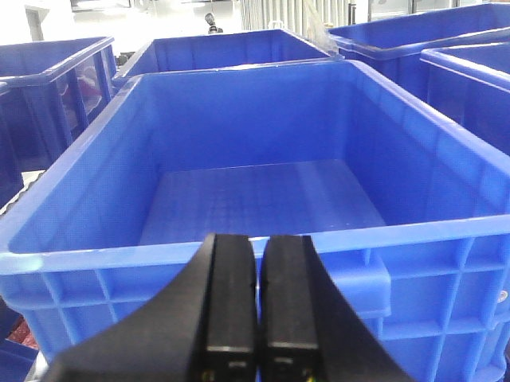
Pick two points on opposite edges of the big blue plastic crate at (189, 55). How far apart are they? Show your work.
True size ≈ 34.2 cm
Edges: (123, 65), (303, 39)
Size in the image = sqrt((303 - 123)^2 + (65 - 39)^2) = 182 px
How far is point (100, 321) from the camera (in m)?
0.22
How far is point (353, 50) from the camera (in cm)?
71.2
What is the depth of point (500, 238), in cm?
20.9
